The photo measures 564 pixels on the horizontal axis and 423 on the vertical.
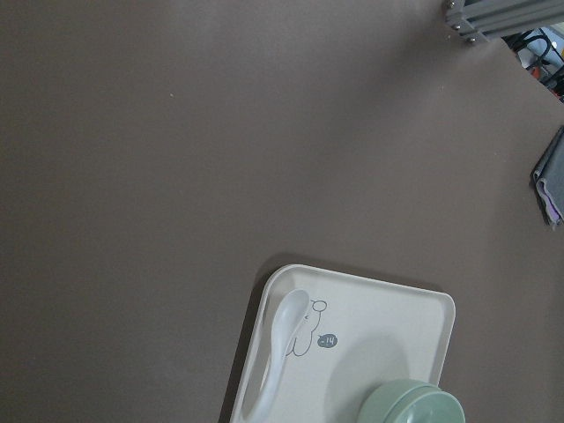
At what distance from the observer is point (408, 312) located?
1.717 ft

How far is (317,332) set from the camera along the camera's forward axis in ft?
1.472

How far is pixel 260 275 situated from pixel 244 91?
0.573ft

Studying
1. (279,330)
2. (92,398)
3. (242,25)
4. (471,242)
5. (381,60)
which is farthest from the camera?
(471,242)

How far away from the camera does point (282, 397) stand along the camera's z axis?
1.425 ft

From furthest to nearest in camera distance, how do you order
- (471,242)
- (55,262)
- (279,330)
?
1. (471,242)
2. (279,330)
3. (55,262)

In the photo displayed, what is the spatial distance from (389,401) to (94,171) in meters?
0.389

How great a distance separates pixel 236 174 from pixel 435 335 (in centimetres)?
37.0

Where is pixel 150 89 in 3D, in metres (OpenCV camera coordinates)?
(-0.106, -0.100, 0.328)

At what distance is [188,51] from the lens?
34.0 cm

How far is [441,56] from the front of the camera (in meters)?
0.499

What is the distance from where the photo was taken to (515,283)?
65.1 cm

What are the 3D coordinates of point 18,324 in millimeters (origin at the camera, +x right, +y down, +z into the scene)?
(-194, 81, 300)

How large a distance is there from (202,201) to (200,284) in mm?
75

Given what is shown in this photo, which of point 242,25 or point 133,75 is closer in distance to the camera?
point 133,75

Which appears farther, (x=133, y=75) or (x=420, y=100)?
(x=420, y=100)

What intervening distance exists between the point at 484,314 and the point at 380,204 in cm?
28.5

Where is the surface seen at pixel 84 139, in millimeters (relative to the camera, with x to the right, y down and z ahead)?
(-149, -56, 308)

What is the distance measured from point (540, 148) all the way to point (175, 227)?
23.13 inches

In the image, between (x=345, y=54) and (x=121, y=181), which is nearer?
(x=121, y=181)

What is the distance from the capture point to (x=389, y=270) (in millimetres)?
496

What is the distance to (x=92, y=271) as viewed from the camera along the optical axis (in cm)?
32.2

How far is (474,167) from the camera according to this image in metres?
0.559
